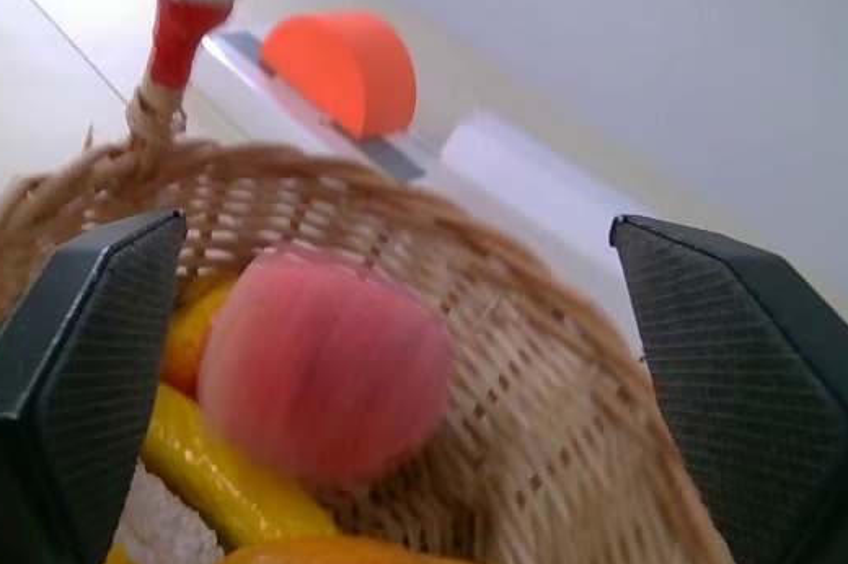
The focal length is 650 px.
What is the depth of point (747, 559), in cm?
7.0
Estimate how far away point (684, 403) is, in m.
0.083
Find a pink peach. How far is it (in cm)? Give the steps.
Position in the image: (328, 367)
Edge pixels: (235, 279), (405, 455)
Span in pixels = √((405 - 235)² + (455 - 279)²) = 245 px
True span ≈ 7.1 cm
Distance from the camera = focal length × true span / span in pixels = 650 × 7.1 / 245 = 18.8 cm
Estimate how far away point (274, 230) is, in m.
0.241
